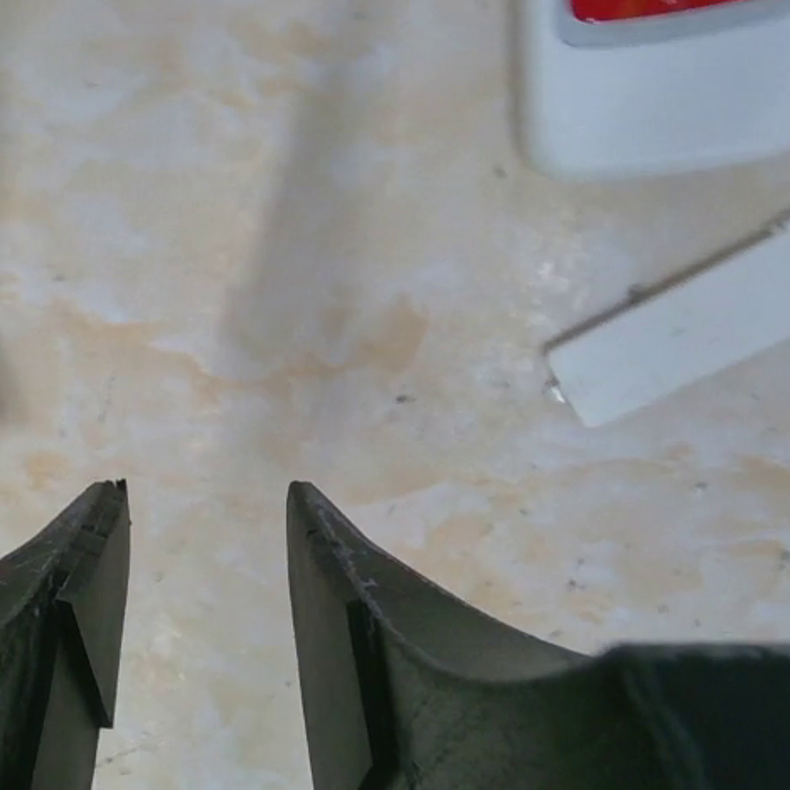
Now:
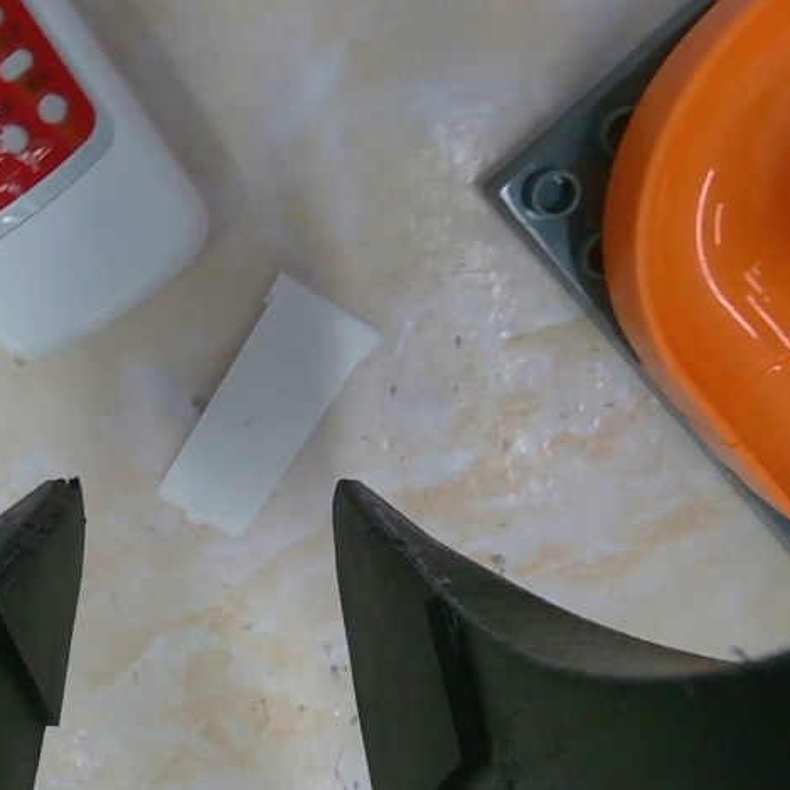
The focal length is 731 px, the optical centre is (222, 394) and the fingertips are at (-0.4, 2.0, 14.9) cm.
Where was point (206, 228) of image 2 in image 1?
out of view
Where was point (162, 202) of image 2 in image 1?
out of view
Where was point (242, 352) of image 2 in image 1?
[715, 269]
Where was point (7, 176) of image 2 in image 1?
out of view
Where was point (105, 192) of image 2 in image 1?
[752, 54]
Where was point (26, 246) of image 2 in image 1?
[639, 64]
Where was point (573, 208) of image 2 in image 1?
out of view
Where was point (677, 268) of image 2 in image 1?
out of view
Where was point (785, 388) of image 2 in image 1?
out of view
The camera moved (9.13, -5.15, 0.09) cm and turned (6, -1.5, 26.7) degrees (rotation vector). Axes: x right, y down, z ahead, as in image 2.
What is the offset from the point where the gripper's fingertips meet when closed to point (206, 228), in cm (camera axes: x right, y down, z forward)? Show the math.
Same point in image 1: out of view, so can't triangulate
Estimated depth: about 15.0 cm
Right of the camera = (x - centre x) * depth / focal length = (206 - 222) * 15.0 / 731 = -0.3 cm
Down from the camera = (y - centre y) * depth / focal length = (228 - 394) * 15.0 / 731 = -3.4 cm
Offset = (right, down, depth) - fingertips = (-0.3, -3.4, 15.0) - (-0.4, 2.0, 14.9) = (0.1, -5.4, 0.1) cm
Between the fingers? no
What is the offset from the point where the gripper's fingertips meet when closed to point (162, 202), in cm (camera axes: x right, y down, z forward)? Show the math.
Same point in image 1: out of view, so can't triangulate
Estimated depth: about 14.3 cm
Right of the camera = (x - centre x) * depth / focal length = (162 - 222) * 14.3 / 731 = -1.2 cm
Down from the camera = (y - centre y) * depth / focal length = (202 - 394) * 14.3 / 731 = -3.8 cm
Offset = (right, down, depth) - fingertips = (-1.2, -3.8, 14.3) - (-0.4, 2.0, 14.9) = (-0.8, -5.8, -0.6) cm
Between the fingers? no
